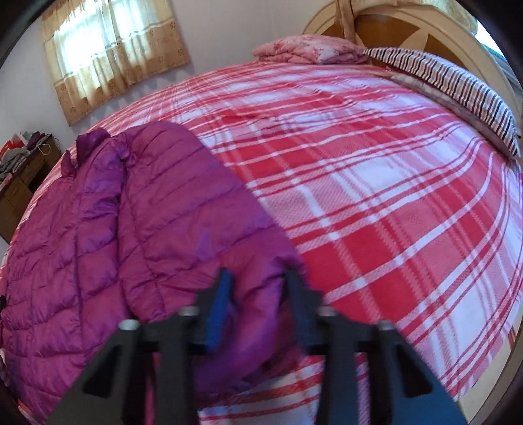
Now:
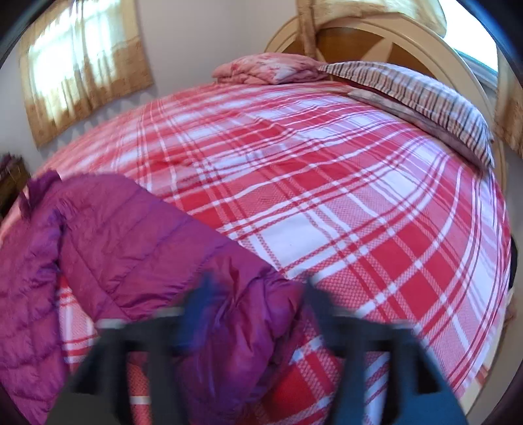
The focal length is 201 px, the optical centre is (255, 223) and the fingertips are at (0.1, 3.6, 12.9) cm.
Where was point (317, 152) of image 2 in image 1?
[378, 119]
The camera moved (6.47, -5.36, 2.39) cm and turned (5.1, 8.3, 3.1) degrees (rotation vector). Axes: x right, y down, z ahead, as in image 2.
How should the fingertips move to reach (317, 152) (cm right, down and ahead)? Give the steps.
Same point in image 1: (378, 119)
Lens distortion: too large to triangulate
Depth ~ 27.1 cm
Right of the camera ~ 9.2 cm
Down from the camera ~ -10.4 cm
From the fingertips = (right, down, depth) - fingertips = (9.2, -10.4, 27.1) - (0.1, 3.6, 12.9) = (9.1, -14.0, 14.2) cm
Is that point where the fingertips would close? no
